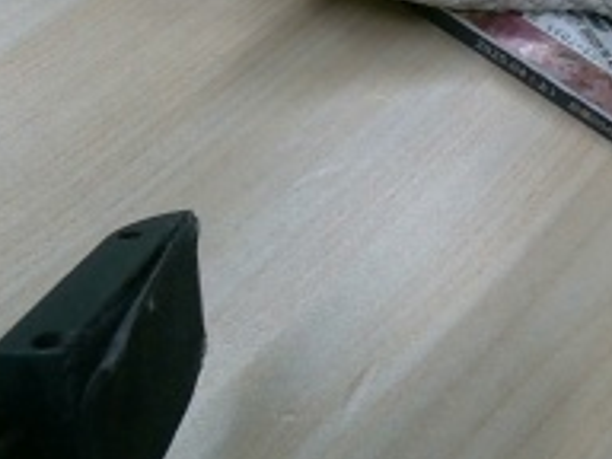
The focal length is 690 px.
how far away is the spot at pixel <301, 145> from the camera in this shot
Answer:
14.6 cm
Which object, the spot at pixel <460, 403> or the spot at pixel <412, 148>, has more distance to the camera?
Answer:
the spot at pixel <412, 148>
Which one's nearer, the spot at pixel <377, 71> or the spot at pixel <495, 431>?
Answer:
the spot at pixel <495, 431>
